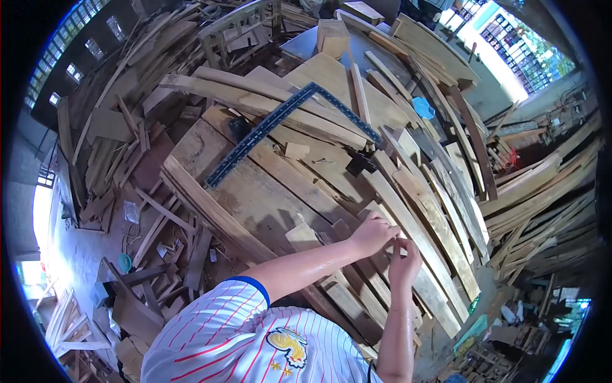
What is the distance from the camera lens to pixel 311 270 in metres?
0.373

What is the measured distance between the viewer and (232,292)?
0.254 metres

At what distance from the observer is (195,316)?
176 mm

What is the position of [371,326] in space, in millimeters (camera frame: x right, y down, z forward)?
(158, 345, 417)

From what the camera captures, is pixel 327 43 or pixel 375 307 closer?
pixel 375 307

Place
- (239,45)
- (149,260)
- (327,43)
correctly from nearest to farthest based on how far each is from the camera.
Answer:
1. (327,43)
2. (149,260)
3. (239,45)

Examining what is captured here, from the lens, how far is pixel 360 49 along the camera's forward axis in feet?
2.432

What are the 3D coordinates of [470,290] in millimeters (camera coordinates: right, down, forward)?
(618, 370, 504)

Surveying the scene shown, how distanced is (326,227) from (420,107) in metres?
0.685

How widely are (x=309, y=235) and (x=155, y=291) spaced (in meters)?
1.340

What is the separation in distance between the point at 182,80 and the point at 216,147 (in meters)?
0.356

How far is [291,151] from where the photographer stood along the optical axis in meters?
0.553

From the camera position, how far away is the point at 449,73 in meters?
0.732

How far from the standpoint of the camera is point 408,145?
0.609 metres

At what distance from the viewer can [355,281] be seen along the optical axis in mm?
482

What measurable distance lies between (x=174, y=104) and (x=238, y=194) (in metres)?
1.483

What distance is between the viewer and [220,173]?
48.6 centimetres

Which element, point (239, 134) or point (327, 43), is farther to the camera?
point (327, 43)

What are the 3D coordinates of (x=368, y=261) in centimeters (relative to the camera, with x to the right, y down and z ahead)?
(15.1, 17.9, 48.8)

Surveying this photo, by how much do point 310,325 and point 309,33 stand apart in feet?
3.588

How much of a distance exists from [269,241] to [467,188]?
28.77 inches

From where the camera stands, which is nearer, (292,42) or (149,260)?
(292,42)

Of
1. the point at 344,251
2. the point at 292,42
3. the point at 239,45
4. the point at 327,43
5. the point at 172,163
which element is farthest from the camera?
the point at 239,45
